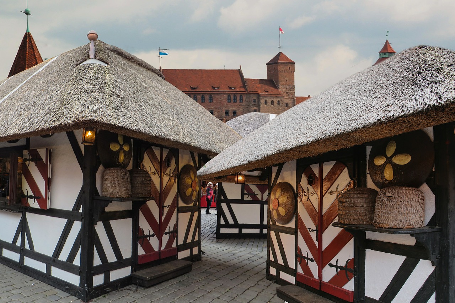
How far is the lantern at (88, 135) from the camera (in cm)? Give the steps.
Edges: (88, 127), (88, 145)
Actual span: about 23.3 cm
Apparent span = 145 - 127 = 18 px
Focal length: about 310 px
Distance = focal length * actual span / apparent span = 310 * 23.3 / 18 = 401.3 cm
